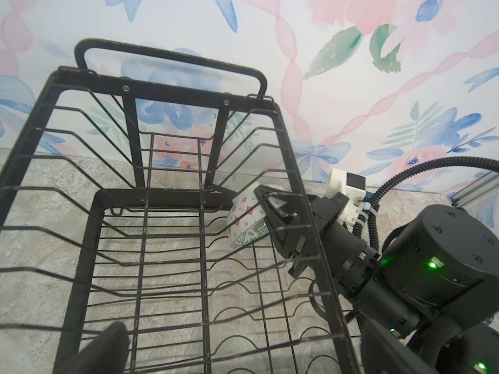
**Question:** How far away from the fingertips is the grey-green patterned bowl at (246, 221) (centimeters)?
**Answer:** 21

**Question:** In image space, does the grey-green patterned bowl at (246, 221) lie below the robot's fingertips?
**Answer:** no

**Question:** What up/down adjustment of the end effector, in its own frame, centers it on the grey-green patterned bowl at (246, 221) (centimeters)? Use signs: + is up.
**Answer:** -8

